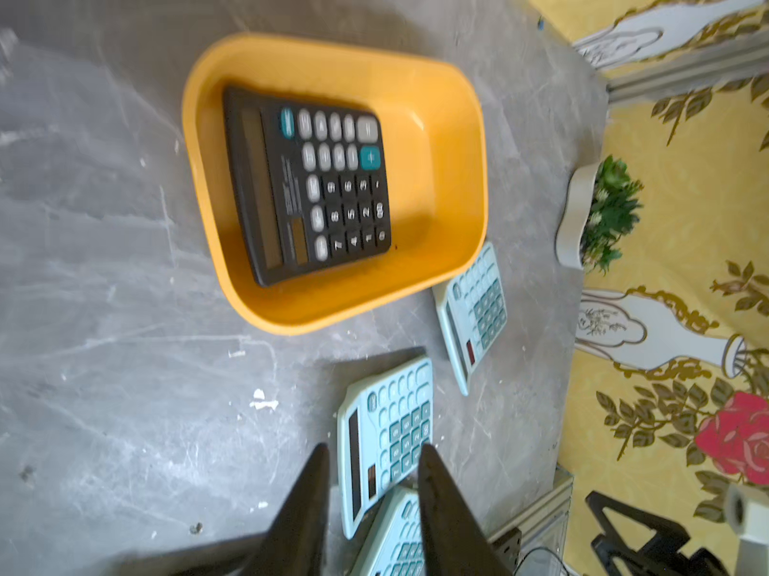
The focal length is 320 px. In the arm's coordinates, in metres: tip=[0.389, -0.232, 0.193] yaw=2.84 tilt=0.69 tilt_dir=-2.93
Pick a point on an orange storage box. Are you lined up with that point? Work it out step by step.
Orange storage box: pixel (416, 92)
Where the gripper would land if lowered straight down: (224, 319)
Offset right in the image ≈ 0.166 m
Offset up in the image ≈ 0.176 m
Image right, in the arm's axes = (cos(yaw), sin(yaw)) = (cos(2.84), sin(2.84)) = (-0.955, 0.297)
Image up, in the arm's axes = (-sin(yaw), cos(yaw)) = (-0.297, -0.955)
Move = offset right × image right + offset up × image up = 0.166 × (-0.955, 0.297) + 0.176 × (-0.297, -0.955) = (-0.211, -0.119) m
New position = tip + move = (0.389, -0.232) + (-0.211, -0.119) = (0.178, -0.351) m
Length of the move = √((-0.211)² + (-0.119)²) = 0.242 m
Lined up (within 0.02 m)? 0.242 ≥ 0.02, so no
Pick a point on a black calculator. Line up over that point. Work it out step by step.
Black calculator: pixel (307, 166)
Where the gripper would land if lowered straight down: (224, 319)
Offset right in the image ≈ 0.057 m
Offset up in the image ≈ 0.106 m
Image right, in the arm's axes = (cos(yaw), sin(yaw)) = (cos(2.84), sin(2.84)) = (-0.955, 0.297)
Image up, in the arm's axes = (-sin(yaw), cos(yaw)) = (-0.297, -0.955)
Move = offset right × image right + offset up × image up = 0.057 × (-0.955, 0.297) + 0.106 × (-0.297, -0.955) = (-0.086, -0.084) m
New position = tip + move = (0.389, -0.232) + (-0.086, -0.084) = (0.303, -0.316) m
Length of the move = √((-0.086)² + (-0.084)²) = 0.120 m
Already lined up (within 0.02 m)? 0.120 ≥ 0.02, so no
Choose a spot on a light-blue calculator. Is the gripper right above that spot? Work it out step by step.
Light-blue calculator: pixel (390, 555)
Where the gripper would land if lowered straight down: (224, 319)
Offset right in the image ≈ 0.146 m
Offset up in the image ≈ -0.265 m
Image right, in the arm's axes = (cos(yaw), sin(yaw)) = (cos(2.84), sin(2.84)) = (-0.955, 0.297)
Image up, in the arm's axes = (-sin(yaw), cos(yaw)) = (-0.297, -0.955)
Move = offset right × image right + offset up × image up = 0.146 × (-0.955, 0.297) + (-0.265) × (-0.297, -0.955) = (-0.061, 0.296) m
New position = tip + move = (0.389, -0.232) + (-0.061, 0.296) = (0.328, 0.064) m
Length of the move = √((-0.061)² + 0.296²) = 0.302 m
Lined up (within 0.02 m)? 0.302 ≥ 0.02, so no
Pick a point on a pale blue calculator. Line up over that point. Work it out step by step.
Pale blue calculator: pixel (384, 413)
Where the gripper would land if lowered straight down: (224, 319)
Offset right in the image ≈ 0.136 m
Offset up in the image ≈ -0.106 m
Image right, in the arm's axes = (cos(yaw), sin(yaw)) = (cos(2.84), sin(2.84)) = (-0.955, 0.297)
Image up, in the arm's axes = (-sin(yaw), cos(yaw)) = (-0.297, -0.955)
Move = offset right × image right + offset up × image up = 0.136 × (-0.955, 0.297) + (-0.106) × (-0.297, -0.955) = (-0.098, 0.142) m
New position = tip + move = (0.389, -0.232) + (-0.098, 0.142) = (0.291, -0.090) m
Length of the move = √((-0.098)² + 0.142²) = 0.173 m
Already lined up (within 0.02 m)? 0.173 ≥ 0.02, so no
